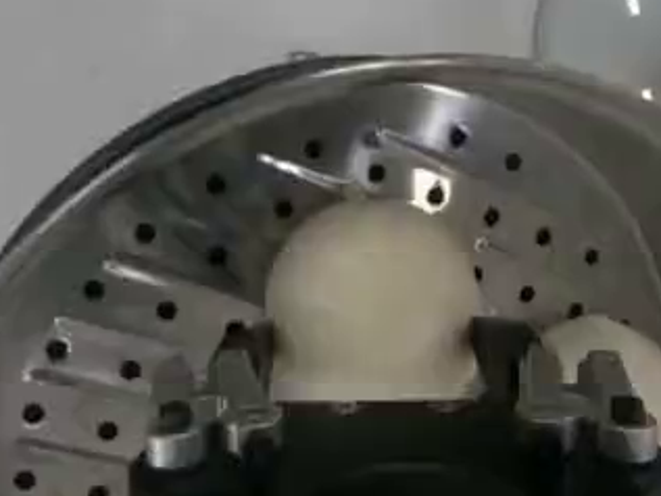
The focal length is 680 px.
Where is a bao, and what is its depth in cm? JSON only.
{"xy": [374, 301], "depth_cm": 19.0}
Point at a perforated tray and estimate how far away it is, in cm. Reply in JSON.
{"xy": [124, 346], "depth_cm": 22.8}
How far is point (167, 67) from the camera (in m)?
0.363
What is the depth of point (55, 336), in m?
0.221
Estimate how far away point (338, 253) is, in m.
0.194
